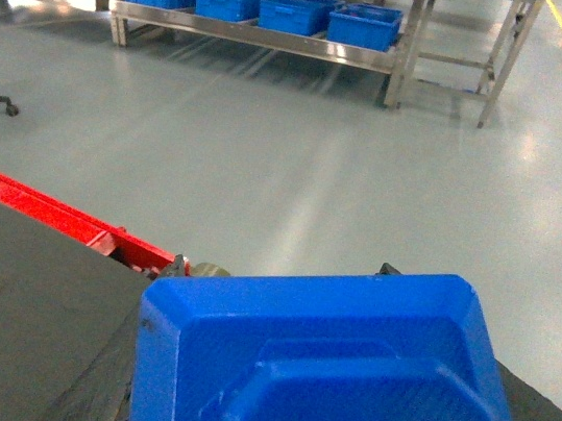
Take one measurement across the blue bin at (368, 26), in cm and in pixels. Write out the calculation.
Physical span: about 37.3 cm
Endpoints: (331, 19), (397, 32)
Span in pixels = sqrt((397 - 331)^2 + (32 - 19)^2) = 67 px
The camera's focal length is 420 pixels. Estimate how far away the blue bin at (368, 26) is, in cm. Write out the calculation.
Depth = focal length * physical span / span in pixels = 420 * 37.3 / 67 = 233.8 cm
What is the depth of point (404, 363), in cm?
6.0
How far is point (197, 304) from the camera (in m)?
0.067
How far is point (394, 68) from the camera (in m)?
2.453
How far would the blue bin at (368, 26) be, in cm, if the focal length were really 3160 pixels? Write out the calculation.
Depth = focal length * physical span / span in pixels = 3160 * 37.3 / 67 = 1759.2 cm
